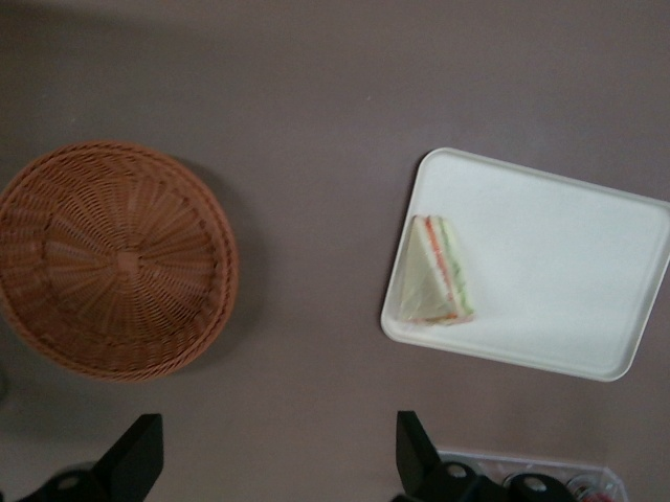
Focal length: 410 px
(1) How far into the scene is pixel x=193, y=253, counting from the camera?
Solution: 517 millimetres
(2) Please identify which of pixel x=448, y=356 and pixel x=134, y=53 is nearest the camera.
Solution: pixel x=134, y=53
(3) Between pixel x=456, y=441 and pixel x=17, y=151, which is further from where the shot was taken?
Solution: pixel x=456, y=441
